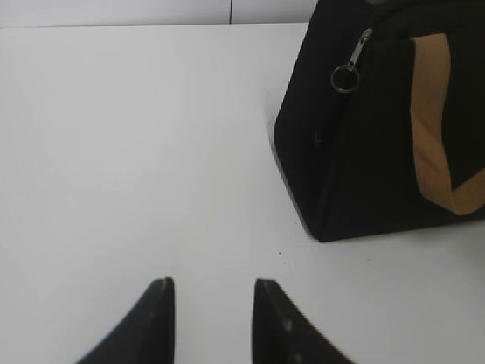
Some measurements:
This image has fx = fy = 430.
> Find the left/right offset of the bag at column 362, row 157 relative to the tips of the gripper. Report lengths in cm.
Right by 12.9 cm.
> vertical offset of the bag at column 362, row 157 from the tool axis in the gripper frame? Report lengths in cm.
Down by 2.6 cm.
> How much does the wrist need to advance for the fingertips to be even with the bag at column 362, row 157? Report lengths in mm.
256 mm.
